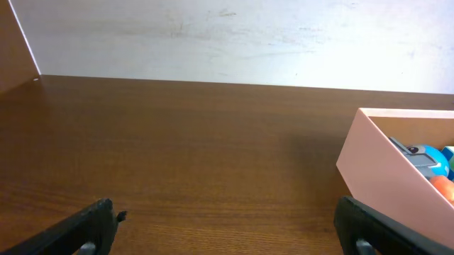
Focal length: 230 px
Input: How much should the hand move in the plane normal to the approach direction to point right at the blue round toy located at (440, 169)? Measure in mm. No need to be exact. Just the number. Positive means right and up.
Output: 269, -103
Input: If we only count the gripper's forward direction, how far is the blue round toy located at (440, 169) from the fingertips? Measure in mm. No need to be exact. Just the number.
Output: 167
